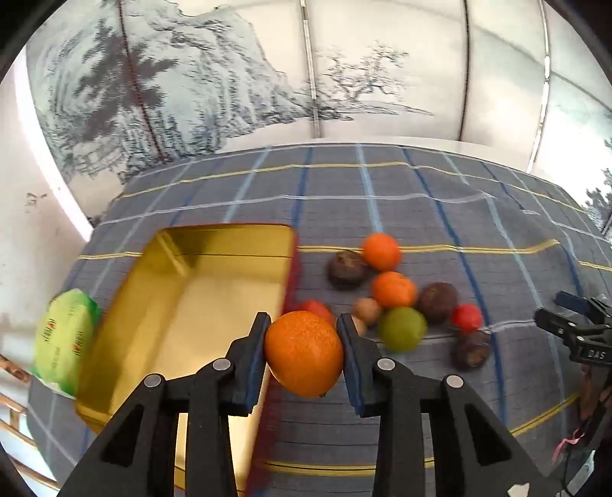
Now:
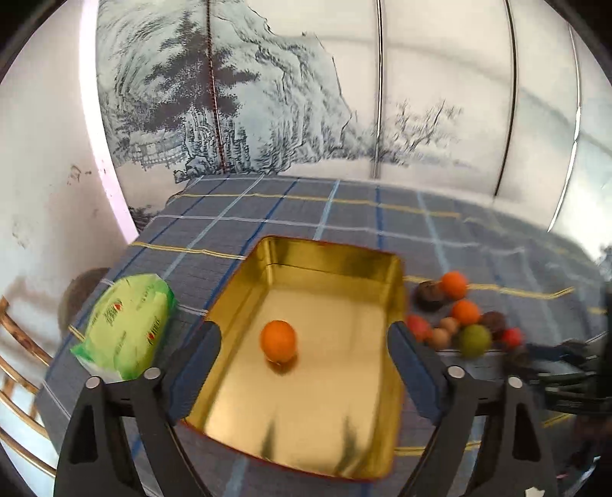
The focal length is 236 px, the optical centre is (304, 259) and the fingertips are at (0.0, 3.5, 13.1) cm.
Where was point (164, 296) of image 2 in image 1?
[85, 308]
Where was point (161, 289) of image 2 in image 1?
[82, 301]
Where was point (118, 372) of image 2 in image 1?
[56, 383]
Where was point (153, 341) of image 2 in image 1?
[79, 352]
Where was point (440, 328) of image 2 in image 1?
[351, 314]
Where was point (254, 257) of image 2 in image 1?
[154, 253]
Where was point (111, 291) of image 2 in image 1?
[47, 312]
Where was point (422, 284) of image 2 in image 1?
[337, 254]
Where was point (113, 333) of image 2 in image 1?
[50, 351]
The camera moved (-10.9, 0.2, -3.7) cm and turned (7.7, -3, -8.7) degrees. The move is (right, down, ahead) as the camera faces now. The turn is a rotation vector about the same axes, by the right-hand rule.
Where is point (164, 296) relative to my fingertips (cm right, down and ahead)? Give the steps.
Match in image 1: (85, 308)
Lens distortion: too large to triangulate
Estimated depth: about 24.0 cm
Right of the camera: about -16.5 cm
Down from the camera: about 4.4 cm
From the fingertips = (right, down, depth) - fingertips = (-16.5, 4.4, 24.0) - (0.0, 3.5, 13.1) = (-16.5, 0.9, 10.9) cm
Between the fingers? no
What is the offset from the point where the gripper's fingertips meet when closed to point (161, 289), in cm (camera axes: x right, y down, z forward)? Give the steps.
Match in image 1: (82, 301)
Lens distortion: too large to triangulate
Estimated depth: about 24.4 cm
Right of the camera: about -17.2 cm
Down from the camera: about 3.6 cm
From the fingertips = (right, down, depth) - fingertips = (-17.2, 3.6, 24.4) - (0.0, 3.5, 13.1) = (-17.2, 0.1, 11.3) cm
Between the fingers? no
